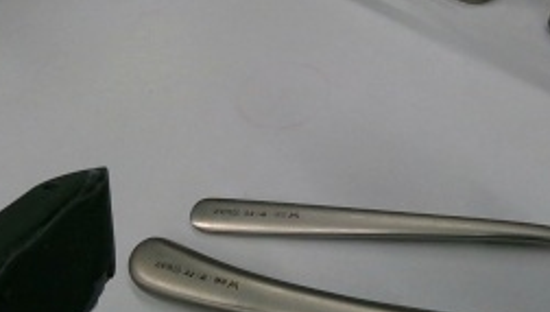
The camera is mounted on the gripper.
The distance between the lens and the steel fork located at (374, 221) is 0.15m.
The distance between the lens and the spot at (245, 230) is 0.16m.
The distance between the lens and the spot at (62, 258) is 0.07m.
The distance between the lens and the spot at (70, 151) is 0.20m.
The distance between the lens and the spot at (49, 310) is 0.07m.
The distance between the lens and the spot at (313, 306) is 0.13m.
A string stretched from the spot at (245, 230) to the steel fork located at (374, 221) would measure 0.04m.
